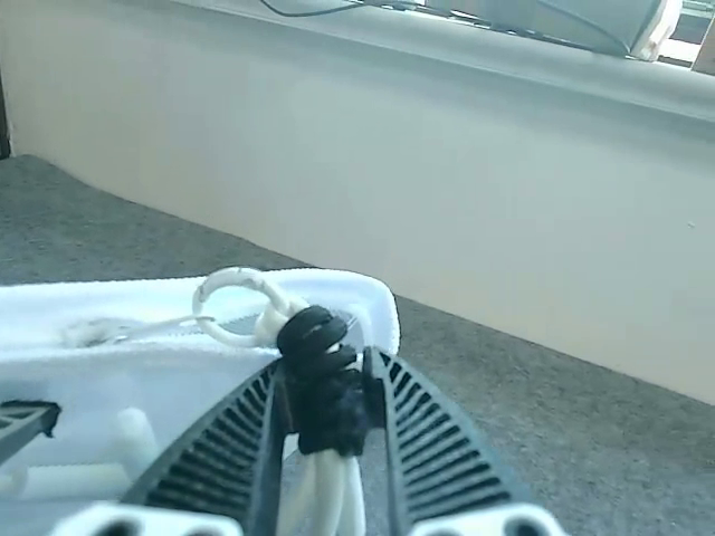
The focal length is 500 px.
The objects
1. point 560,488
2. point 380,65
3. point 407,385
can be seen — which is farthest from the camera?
point 380,65

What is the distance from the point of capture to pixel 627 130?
18.98 inches

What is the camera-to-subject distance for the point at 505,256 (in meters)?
0.564

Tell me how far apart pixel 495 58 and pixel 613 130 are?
13.3 centimetres

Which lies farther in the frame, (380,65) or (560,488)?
(380,65)

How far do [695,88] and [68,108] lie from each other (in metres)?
0.729

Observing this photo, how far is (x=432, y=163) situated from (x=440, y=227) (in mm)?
73

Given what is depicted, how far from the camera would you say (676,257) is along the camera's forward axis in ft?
1.674

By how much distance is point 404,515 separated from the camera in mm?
79

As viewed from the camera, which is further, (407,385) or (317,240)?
(317,240)

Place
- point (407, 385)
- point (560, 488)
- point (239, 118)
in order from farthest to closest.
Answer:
point (239, 118) > point (560, 488) > point (407, 385)

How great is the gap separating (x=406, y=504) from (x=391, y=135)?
0.504 m

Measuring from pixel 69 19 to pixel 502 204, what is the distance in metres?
0.567

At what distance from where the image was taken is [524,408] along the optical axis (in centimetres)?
44.6

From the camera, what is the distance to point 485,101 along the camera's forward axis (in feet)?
1.667

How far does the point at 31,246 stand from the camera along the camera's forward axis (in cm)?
54.3

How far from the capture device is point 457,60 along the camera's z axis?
1.646 ft

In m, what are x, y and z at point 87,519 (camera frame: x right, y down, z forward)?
(-0.038, 0.034, 0.068)

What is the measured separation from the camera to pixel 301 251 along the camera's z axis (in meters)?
0.647

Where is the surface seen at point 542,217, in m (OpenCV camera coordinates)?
(0.182, -0.055, 0.535)

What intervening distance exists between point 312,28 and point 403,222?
229 mm

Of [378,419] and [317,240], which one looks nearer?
[378,419]

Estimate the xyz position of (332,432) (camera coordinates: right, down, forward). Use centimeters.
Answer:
(-0.9, 3.7, 11.3)
